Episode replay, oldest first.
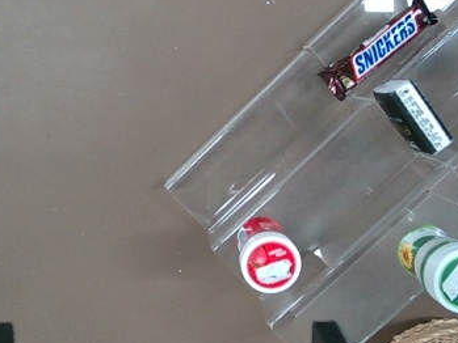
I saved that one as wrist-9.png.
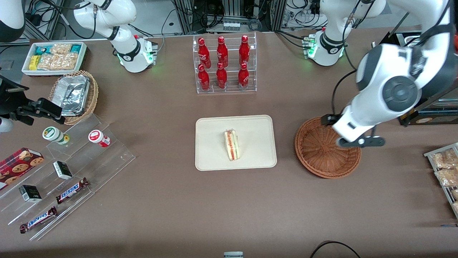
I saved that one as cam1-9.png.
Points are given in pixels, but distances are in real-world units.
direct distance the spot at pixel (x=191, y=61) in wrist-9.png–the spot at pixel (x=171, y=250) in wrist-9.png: 22 centimeters.
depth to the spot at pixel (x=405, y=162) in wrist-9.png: 62 centimeters.
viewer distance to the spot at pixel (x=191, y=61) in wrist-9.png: 59 centimeters.
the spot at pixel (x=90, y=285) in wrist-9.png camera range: 63 centimeters.
